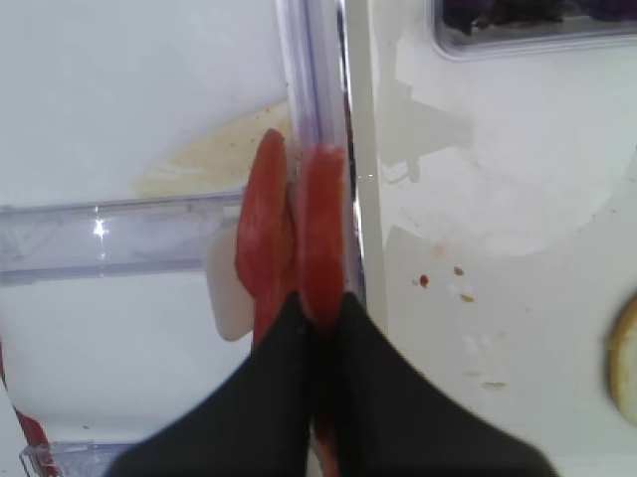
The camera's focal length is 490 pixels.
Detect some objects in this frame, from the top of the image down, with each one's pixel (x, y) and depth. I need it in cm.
1. clear plastic divided tray: [461, 29], 17.5 cm
2. clear plastic divided tray: [130, 134], 20.1 cm
3. pale yellow flat object: [220, 161], 20.2 cm

